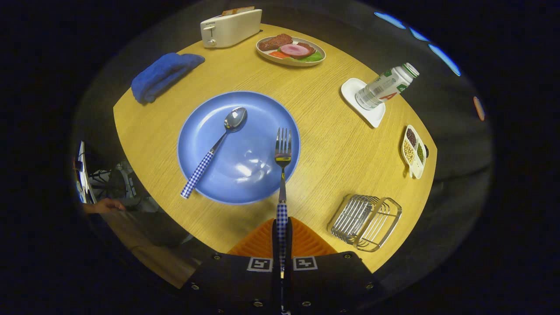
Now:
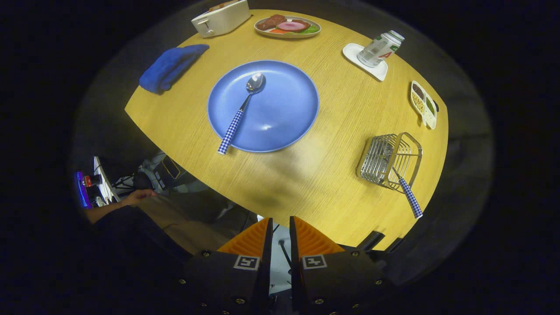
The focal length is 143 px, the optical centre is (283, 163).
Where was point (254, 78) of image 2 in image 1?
[235, 114]
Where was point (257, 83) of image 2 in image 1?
[236, 120]
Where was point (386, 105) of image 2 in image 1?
[373, 156]
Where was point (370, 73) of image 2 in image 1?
[364, 117]
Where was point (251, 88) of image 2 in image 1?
[228, 125]
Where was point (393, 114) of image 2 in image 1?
[380, 166]
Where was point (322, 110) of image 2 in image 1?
[302, 162]
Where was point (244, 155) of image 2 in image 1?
[208, 200]
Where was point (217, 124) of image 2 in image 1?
[185, 161]
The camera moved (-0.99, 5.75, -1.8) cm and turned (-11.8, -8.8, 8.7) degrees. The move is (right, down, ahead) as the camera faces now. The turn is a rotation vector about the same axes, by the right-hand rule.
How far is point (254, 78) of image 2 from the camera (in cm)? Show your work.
Same point in image 1: (235, 114)
Lens distortion: too large to triangulate
Depth by eye ≈ 22.5 cm
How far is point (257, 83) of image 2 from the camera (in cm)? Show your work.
Same point in image 1: (236, 120)
Lens distortion: too large to triangulate
Depth by eye ≈ 22.7 cm
